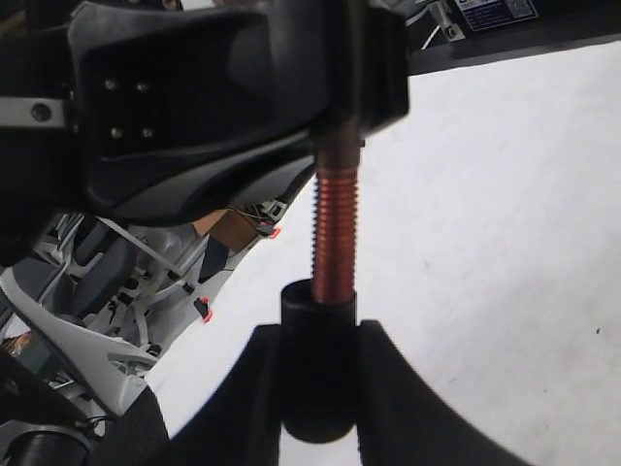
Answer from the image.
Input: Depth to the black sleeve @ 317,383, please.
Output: 10.3 cm
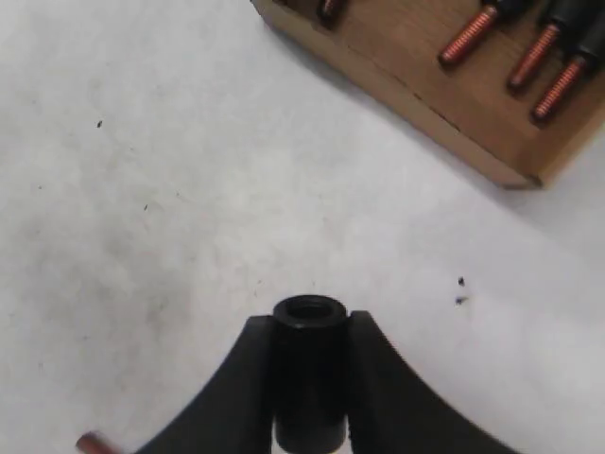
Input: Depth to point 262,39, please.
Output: 22.1 cm
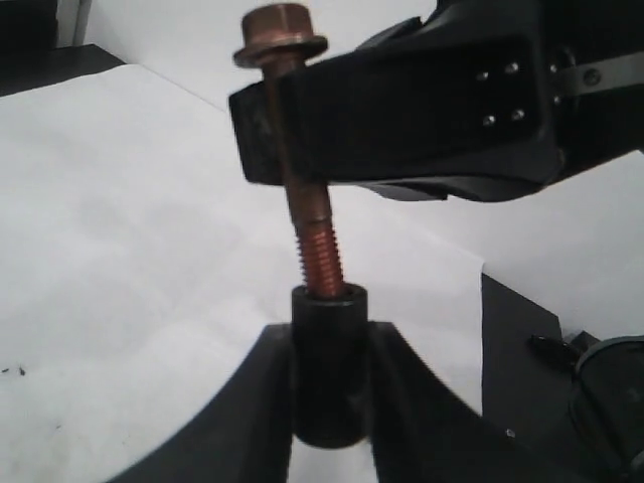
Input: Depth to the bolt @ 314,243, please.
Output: 11.1 cm
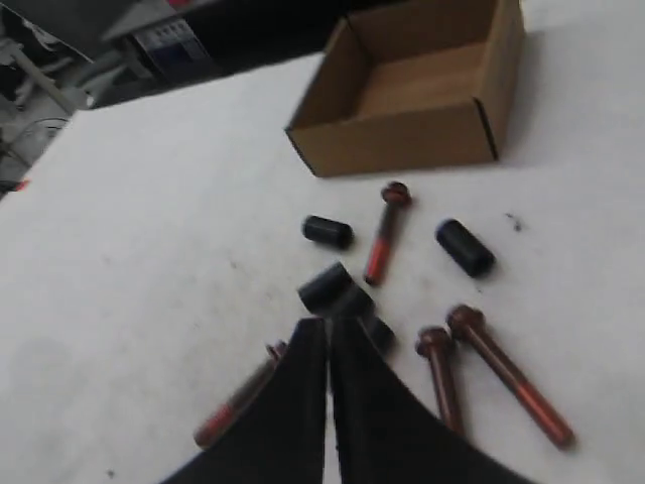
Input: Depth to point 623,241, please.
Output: 21.8 cm
